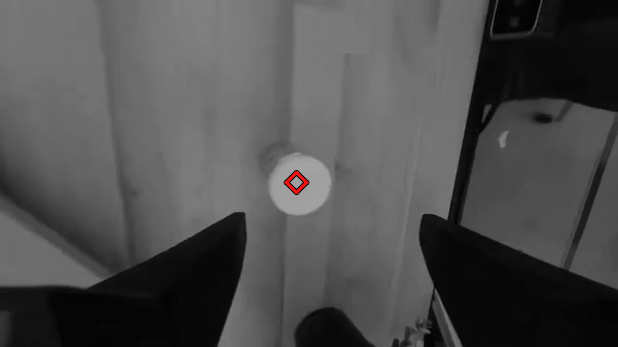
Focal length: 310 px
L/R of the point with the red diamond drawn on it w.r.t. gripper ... left
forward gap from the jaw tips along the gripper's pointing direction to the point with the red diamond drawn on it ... 0.11 m
